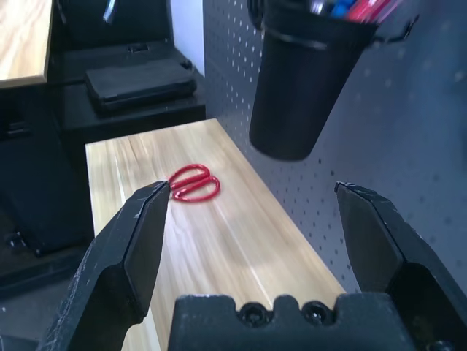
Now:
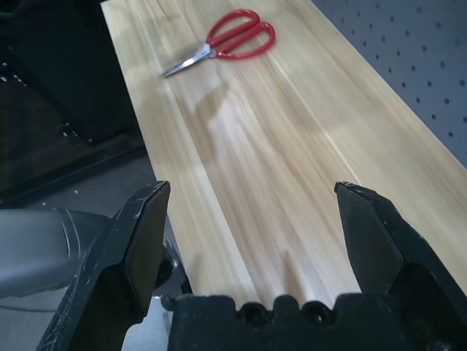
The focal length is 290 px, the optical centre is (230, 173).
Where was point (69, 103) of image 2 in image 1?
[28, 214]
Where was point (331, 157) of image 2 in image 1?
[255, 291]
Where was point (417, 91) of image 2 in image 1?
[318, 241]
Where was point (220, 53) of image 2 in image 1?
[175, 196]
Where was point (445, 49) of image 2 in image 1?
[329, 216]
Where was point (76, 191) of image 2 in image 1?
[3, 309]
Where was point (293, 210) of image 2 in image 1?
hidden
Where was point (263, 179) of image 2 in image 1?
hidden
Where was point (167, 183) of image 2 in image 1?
on the gripper
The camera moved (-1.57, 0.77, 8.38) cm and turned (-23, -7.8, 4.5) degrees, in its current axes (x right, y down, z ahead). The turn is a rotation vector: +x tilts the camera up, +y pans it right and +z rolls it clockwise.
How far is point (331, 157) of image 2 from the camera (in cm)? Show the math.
In image 1: (255, 291)
Lens distortion: small
Without the rotation = (255, 291) rotated by (23, 7.8, -4.5) degrees = (297, 166)
Shift in x = 297 - 331 = -34 px
Pixels from centre = 297 - 230 = 67 px
Depth = (focal length × move right - pixels from centre × move ahead) / shift = (290 × (-1.57) - 67 × 8.38) / (-34) = (-455.3 - 561.46) / (-34) = -1016.76 / (-34) = 29.9 cm
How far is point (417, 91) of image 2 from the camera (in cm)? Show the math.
In image 1: (318, 241)
Lens distortion: small
Without the rotation = (318, 241) rotated by (23, 7.8, -4.5) degrees = (363, 114)
Shift in x = 363 - 417 = -54 px
Pixels from centre = 363 - 230 = 133 px
Depth = (focal length × move right - pixels from centre × move ahead) / shift = (290 × (-1.57) - 133 × 8.38) / (-54) = (-455.3 - 1114.54) / (-54) = -1569.84 / (-54) = 29.1 cm
